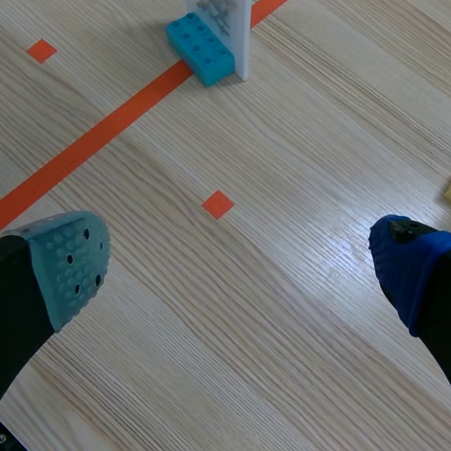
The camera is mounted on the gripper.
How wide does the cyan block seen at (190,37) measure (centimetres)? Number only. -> 3.4
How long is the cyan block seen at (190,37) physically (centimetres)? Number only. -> 6.6
